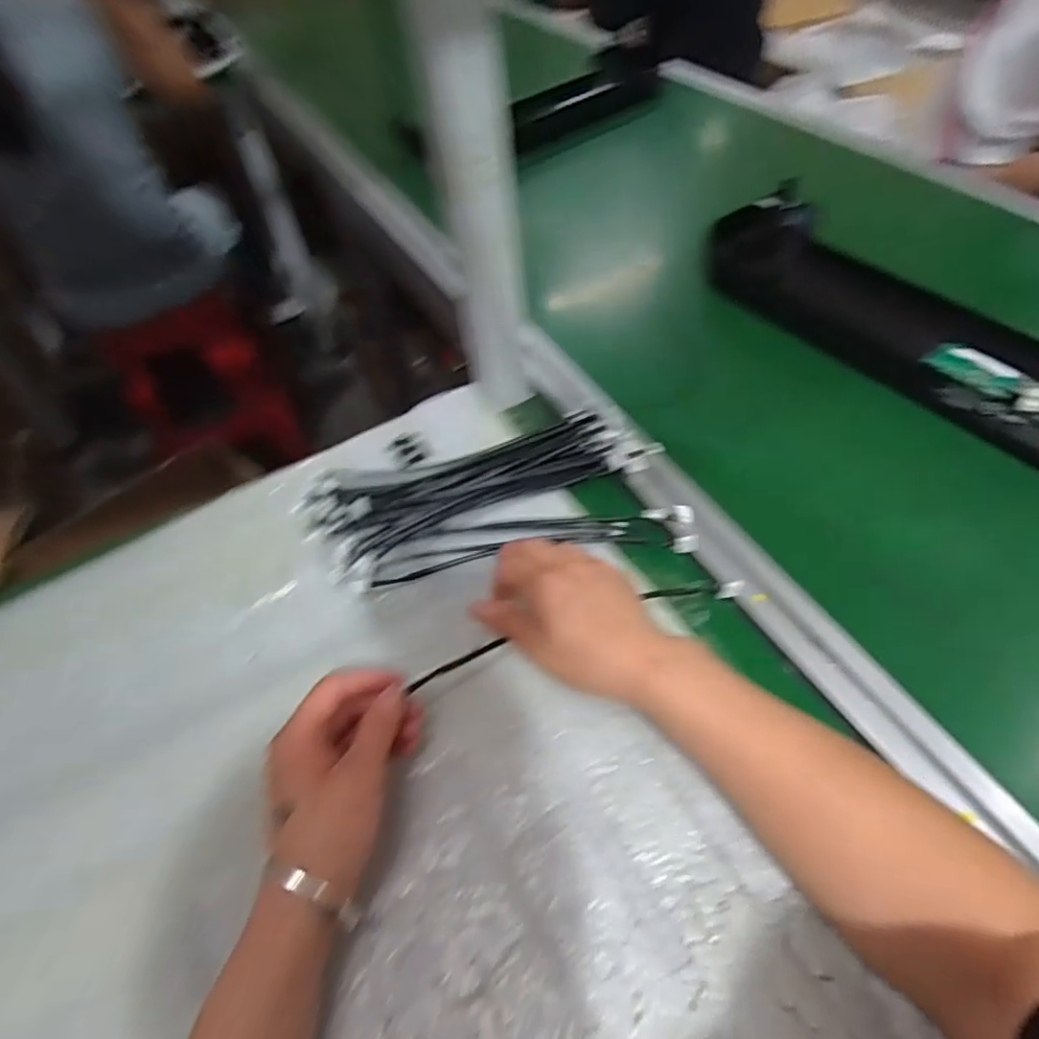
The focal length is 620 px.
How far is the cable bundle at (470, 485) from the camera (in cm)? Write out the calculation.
Opposite edges: (304, 496), (655, 452)
Real span ≈ 28.1 cm
Span in the image = √((655 - 304)² + (496 - 452)²) = 354 px
Depth = focal length × real span / span in the image = 620 × 28.1 / 354 = 49.2 cm
